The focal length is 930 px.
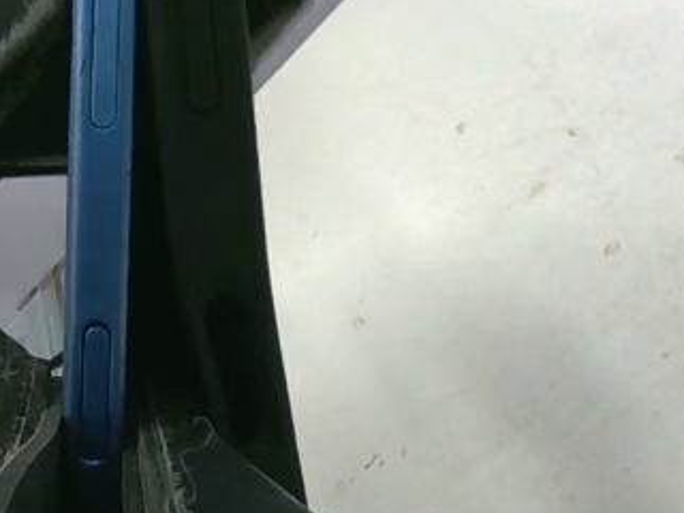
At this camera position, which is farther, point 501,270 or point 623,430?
point 501,270

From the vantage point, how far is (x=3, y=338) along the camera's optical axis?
470mm

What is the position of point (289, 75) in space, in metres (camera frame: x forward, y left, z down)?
(0.692, 0.040, -0.132)

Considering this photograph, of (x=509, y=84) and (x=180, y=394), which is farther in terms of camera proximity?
(x=509, y=84)

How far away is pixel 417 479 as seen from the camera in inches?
15.65

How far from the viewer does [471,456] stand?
0.389 m

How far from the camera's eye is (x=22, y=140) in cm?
18.6

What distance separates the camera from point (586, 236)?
0.421 m

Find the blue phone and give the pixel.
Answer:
[99,180]

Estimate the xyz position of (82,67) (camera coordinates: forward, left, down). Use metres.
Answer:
(0.102, 0.029, -0.022)

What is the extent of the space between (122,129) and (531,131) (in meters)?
0.398

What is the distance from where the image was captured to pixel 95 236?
0.105 meters

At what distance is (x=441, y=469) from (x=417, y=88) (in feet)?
0.838

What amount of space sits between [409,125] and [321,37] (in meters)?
0.175

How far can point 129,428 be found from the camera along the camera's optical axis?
0.365ft

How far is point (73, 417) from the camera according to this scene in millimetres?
108

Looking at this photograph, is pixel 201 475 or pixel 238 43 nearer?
pixel 201 475

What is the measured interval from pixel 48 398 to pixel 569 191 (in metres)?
0.355
